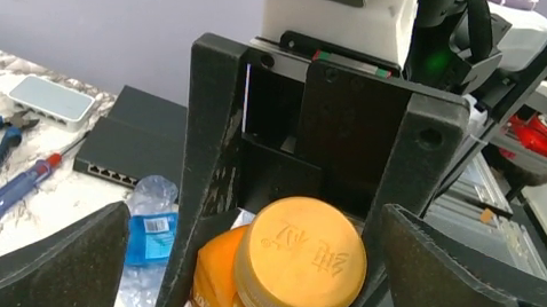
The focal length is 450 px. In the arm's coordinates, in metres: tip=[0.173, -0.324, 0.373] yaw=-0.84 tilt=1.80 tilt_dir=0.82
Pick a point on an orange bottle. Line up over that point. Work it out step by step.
Orange bottle: pixel (276, 278)
Spot straight below the gripper: (229, 261)
Offset right in the image ≈ 0.008 m
Offset up in the image ≈ -0.024 m
Image right, in the arm's axes = (cos(yaw), sin(yaw)) = (cos(-0.84), sin(-0.84)) = (0.667, -0.745)
Image up, in the arm's axes = (-sin(yaw), cos(yaw)) = (0.745, 0.667)
Move = offset right × image right + offset up × image up = 0.008 × (0.667, -0.745) + (-0.024) × (0.745, 0.667) = (-0.013, -0.022) m
New position = tip + move = (0.173, -0.324) + (-0.013, -0.022) = (0.160, -0.346) m
Length of the move = √((-0.013)² + (-0.022)²) = 0.026 m
Lined up before the move (within 0.02 m)? 0.026 ≥ 0.02, so no
